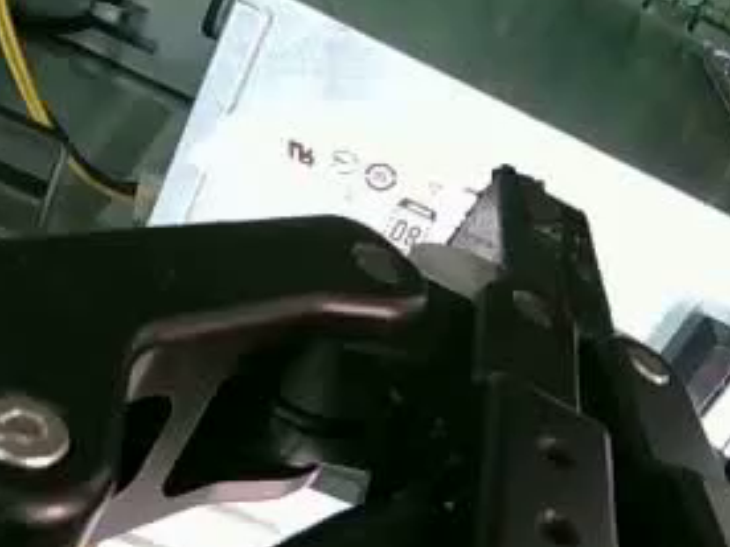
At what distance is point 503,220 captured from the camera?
0.146 metres

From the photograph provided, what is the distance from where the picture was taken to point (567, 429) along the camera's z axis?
3.86 inches

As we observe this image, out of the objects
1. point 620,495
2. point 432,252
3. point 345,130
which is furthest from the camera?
point 345,130

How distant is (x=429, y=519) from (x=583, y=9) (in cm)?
25.0

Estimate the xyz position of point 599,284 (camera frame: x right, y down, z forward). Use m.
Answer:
(0.033, 0.001, 0.144)

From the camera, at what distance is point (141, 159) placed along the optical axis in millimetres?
329

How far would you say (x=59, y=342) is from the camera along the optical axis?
87 millimetres

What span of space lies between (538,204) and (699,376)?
0.093 meters

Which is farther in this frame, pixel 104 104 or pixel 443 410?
pixel 104 104

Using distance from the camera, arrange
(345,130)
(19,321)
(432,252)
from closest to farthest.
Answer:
(19,321), (432,252), (345,130)

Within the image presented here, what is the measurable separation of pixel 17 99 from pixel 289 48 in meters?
0.146

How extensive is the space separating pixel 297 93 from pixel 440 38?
36mm

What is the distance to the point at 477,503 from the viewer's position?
0.280 feet

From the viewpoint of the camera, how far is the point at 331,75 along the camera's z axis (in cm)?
21.3

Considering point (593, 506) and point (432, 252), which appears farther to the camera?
point (432, 252)

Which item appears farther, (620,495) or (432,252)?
(432,252)

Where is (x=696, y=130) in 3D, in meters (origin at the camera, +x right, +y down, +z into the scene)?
(0.084, -0.036, 0.261)

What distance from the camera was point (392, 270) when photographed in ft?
0.397

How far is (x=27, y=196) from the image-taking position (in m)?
0.239

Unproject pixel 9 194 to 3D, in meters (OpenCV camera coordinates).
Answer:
(-0.078, -0.017, 0.239)

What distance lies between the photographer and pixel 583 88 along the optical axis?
0.245 meters

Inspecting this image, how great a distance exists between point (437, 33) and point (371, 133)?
30 millimetres

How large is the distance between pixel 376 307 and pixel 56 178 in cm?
14.1
